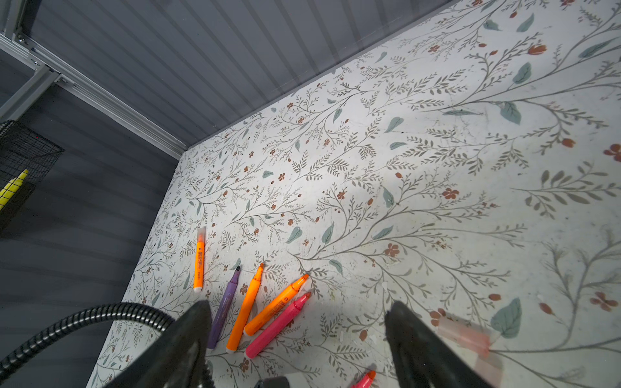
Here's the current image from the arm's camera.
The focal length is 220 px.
If you push the purple pen @ 229,293 sideways from its left side, as seen from the camera, does it move toward the gripper or away from the gripper? -> toward the gripper
If they were exactly equal in size, which would fill more of the frame: the pale-pink pen cap @ 471,338 or the purple pen @ 229,293? -> the pale-pink pen cap
If a robot asked for the rightmost of the pink-red pen @ 285,317 and the pale-pink pen cap @ 471,338 picked the pink-red pen @ 285,317, did it make a mistake? -> yes
Is the claim 'the pink-red pen @ 285,317 is nearer the camera than the orange marker pen @ 199,265' false? -> no
If the wrist camera were aimed at the pale-pink pen cap @ 471,338, which way should it pan to aim at the purple pen @ 229,293, left or right? -> left
If a function returns true when its first argument is farther from the camera, does `check(the pale-pink pen cap @ 471,338, the pink-red pen @ 285,317)` return true? -> no
